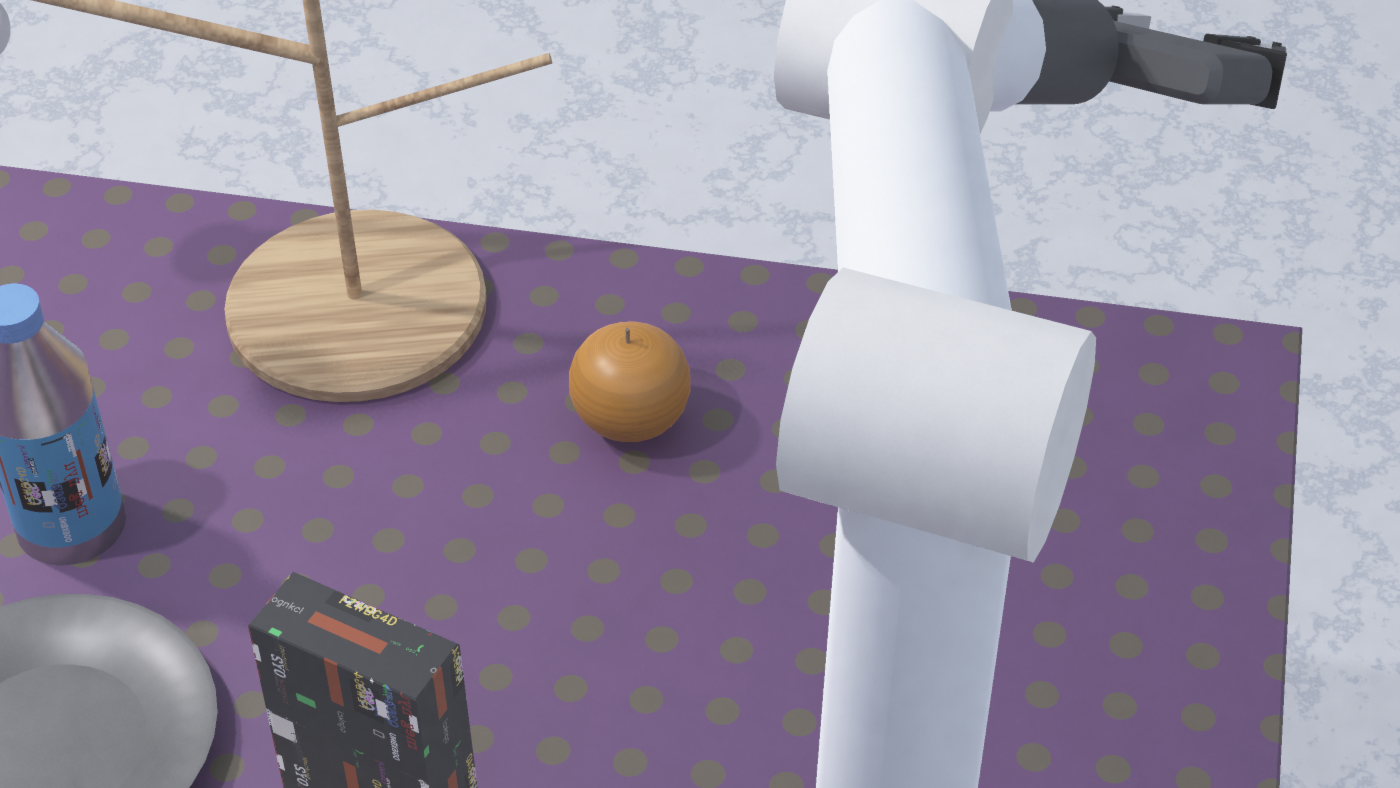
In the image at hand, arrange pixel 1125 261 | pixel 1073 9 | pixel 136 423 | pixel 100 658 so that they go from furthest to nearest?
1. pixel 1125 261
2. pixel 136 423
3. pixel 100 658
4. pixel 1073 9

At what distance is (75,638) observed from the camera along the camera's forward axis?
4.520 feet

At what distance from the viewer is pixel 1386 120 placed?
2.633m

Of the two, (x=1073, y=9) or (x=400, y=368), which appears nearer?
(x=1073, y=9)

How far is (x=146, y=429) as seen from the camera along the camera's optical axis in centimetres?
149.4

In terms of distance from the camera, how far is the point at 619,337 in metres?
1.452

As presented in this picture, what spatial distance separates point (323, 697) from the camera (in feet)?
3.869

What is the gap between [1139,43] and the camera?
48.50 inches

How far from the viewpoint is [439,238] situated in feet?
5.183

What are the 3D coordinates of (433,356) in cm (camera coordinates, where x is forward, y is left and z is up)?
(151.2, 15.3, 2.2)

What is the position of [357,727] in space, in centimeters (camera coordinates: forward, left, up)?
(118.2, 15.4, -15.0)

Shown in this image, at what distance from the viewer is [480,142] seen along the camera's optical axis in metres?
2.626

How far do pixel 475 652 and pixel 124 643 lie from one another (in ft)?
0.600

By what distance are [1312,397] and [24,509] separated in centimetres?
133.7

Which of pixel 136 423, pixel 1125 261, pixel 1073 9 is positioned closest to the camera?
pixel 1073 9

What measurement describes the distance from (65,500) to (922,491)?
686mm

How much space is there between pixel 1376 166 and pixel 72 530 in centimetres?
157.4

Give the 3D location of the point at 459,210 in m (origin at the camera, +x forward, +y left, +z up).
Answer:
(2.557, 0.234, 0.178)

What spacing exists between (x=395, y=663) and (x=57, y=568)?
34.7 centimetres

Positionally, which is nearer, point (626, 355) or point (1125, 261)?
point (626, 355)

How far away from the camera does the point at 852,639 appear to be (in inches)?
35.95

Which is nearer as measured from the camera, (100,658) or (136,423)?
(100,658)

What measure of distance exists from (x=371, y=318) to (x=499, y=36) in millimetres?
1251
